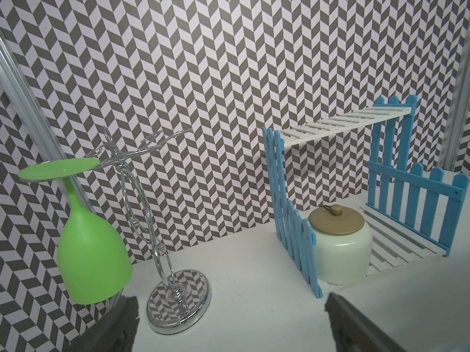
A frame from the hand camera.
Query: Does the brown lid located at (x=335, y=219) lie left or right of the jaws?
Result: Right.
Query: how far in front of the tool tip is the brown lid located at (x=335, y=219), along the approach
Roughly is fine.
Result: About 0.26 metres.
